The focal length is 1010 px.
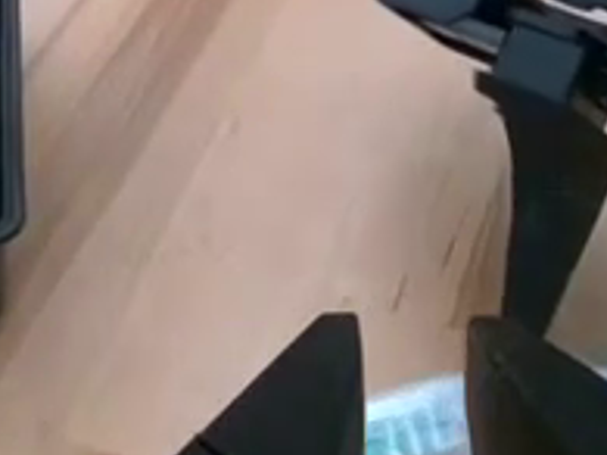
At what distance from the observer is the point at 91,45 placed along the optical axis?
35.1 centimetres

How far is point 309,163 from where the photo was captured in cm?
32.1

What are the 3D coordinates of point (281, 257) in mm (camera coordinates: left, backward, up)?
(6, -297, -8)

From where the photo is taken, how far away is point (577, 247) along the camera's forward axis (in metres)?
0.262

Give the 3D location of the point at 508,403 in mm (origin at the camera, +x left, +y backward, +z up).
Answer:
(-18, -87, -15)

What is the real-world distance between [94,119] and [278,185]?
65 millimetres

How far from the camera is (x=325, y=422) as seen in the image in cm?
8.0

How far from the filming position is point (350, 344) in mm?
99

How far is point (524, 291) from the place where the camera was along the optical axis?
0.856ft

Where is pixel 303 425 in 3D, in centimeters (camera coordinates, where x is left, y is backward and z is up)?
(0.0, -8.0, -1.5)

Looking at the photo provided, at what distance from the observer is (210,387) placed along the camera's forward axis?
10.56 inches

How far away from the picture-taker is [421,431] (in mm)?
254

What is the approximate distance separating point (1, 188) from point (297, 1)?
0.545 ft

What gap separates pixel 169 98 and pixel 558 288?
146 millimetres

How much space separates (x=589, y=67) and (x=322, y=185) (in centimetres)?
9.7

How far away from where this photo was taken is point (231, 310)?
0.933 feet

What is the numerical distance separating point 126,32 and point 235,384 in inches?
5.78
